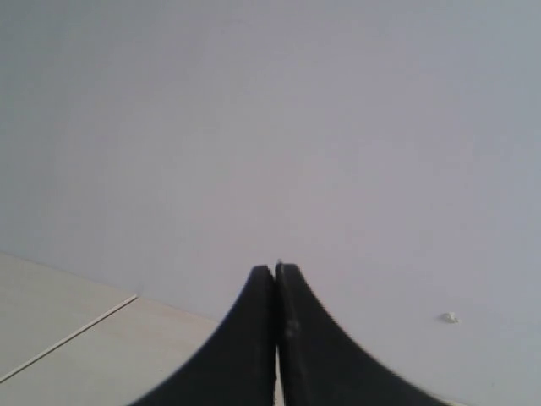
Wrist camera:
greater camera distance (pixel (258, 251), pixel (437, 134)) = pixel (258, 251)
